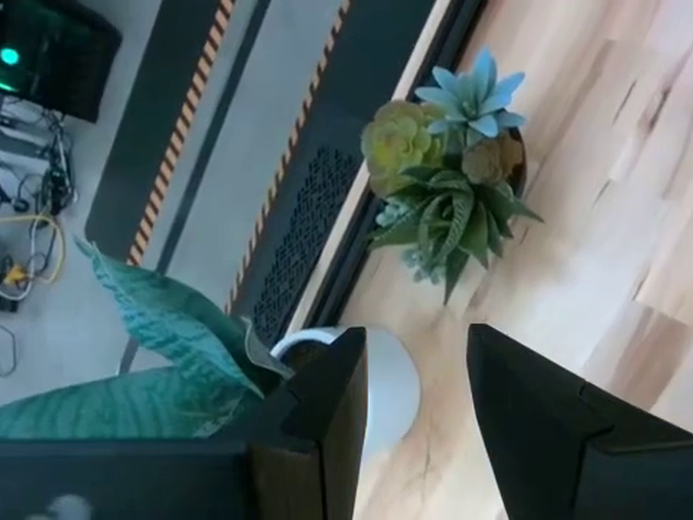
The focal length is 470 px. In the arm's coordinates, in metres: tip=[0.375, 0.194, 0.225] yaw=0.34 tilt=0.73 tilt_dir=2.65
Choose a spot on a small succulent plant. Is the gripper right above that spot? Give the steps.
Small succulent plant: pixel (452, 224)
Going straight down, the gripper lands at: (571, 345)
Gap right in the image ≈ -0.038 m
Gap up in the image ≈ 0.062 m
Image right, in the arm's axes = (cos(yaw), sin(yaw)) = (cos(0.34), sin(0.34)) = (0.943, 0.333)
Image up, in the arm's axes = (-sin(yaw), cos(yaw)) = (-0.333, 0.943)
Move = gap right × image right + gap up × image up = -0.038 × (0.943, 0.333) + 0.062 × (-0.333, 0.943) = (-0.056, 0.046) m
Target = tip + move = (0.375, 0.194) + (-0.056, 0.046) = (0.319, 0.240) m
Length of the move = √((-0.056)² + 0.046²) = 0.072 m
Lined up (within 0.02 m)? 0.072 ≥ 0.02, so no
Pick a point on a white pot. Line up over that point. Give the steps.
White pot: pixel (391, 369)
Going straight down, the gripper lands at: (571, 345)
Gap right in the image ≈ -0.118 m
Gap up in the image ≈ -0.016 m
Image right, in the arm's axes = (cos(yaw), sin(yaw)) = (cos(0.34), sin(0.34)) = (0.943, 0.333)
Image up, in the arm's axes = (-sin(yaw), cos(yaw)) = (-0.333, 0.943)
Move = gap right × image right + gap up × image up = -0.118 × (0.943, 0.333) + (-0.016) × (-0.333, 0.943) = (-0.106, -0.054) m
Target = tip + move = (0.375, 0.194) + (-0.106, -0.054) = (0.269, 0.140) m
Length of the move = √((-0.106)² + (-0.054)²) = 0.119 m
Lined up before the move (within 0.02 m)? 0.119 ≥ 0.02, so no
